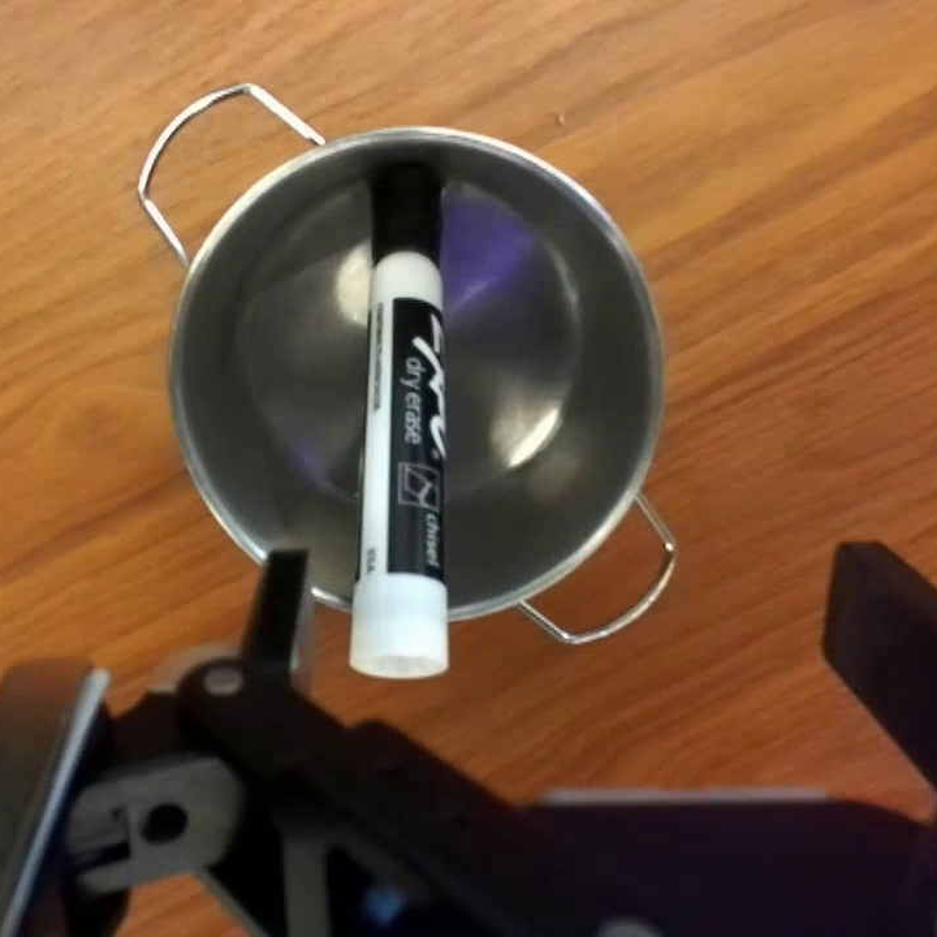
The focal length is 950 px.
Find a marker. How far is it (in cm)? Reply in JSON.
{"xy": [402, 430], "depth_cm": 20.2}
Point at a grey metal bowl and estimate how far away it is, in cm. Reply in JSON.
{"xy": [611, 378], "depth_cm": 21.6}
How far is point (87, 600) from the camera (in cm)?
26.6
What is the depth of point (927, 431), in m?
0.258
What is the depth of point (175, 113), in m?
0.236
